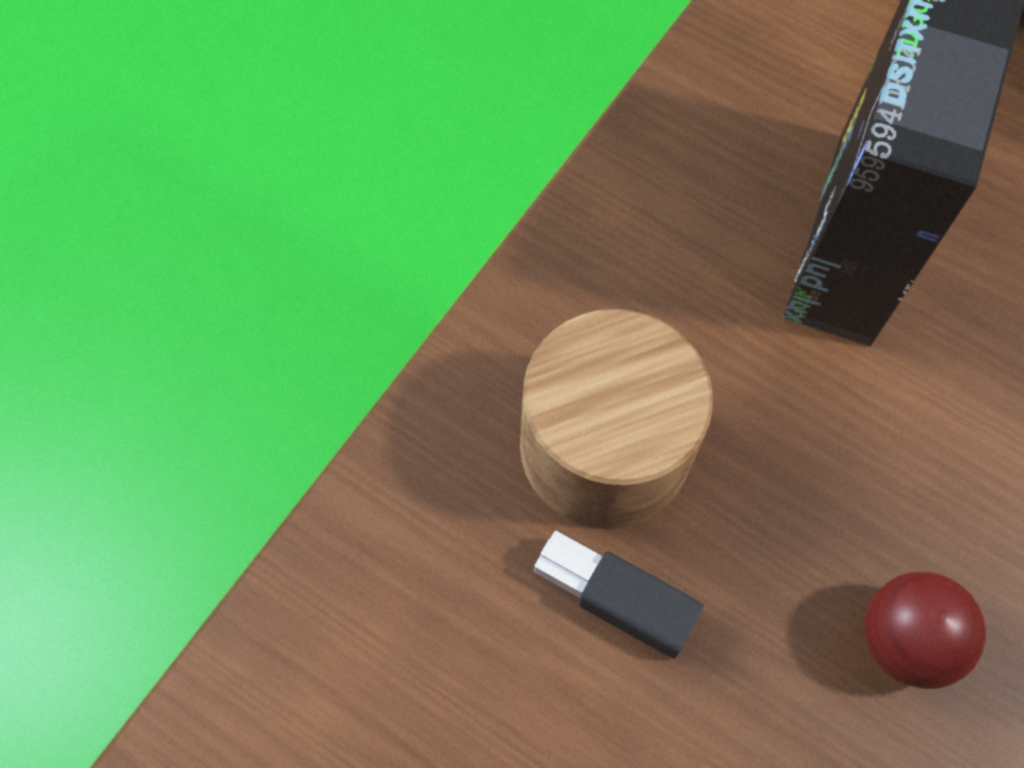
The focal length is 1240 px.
(1) Camera-to-ball located at (x=925, y=630) range (centimeters)? Use a full sentence.
Solution: The ball located at (x=925, y=630) sits 31.4 centimetres from the camera.
(2) Find out if pixel (x=866, y=309) is farther than 80 centimetres from the camera
Reply YES or NO.
Solution: NO
(3) Tell me how far into the scene the plug located at (x=621, y=594) sits, measured from the camera. [centimeters] Use a full sentence.
Solution: From where the picture was taken, the plug located at (x=621, y=594) is about 33.4 centimetres away.
(4) So how far away from us is the box located at (x=904, y=162) in this picture (centimeters)? Use a full sentence.
Solution: The estimated depth of the box located at (x=904, y=162) from the camera is 29.6 centimetres.
(5) Depth reading at the cylinder located at (x=613, y=417) (centimeters)? Use a full sentence.
Solution: The cylinder located at (x=613, y=417) lies at roughly 32.3 centimetres from the camera.
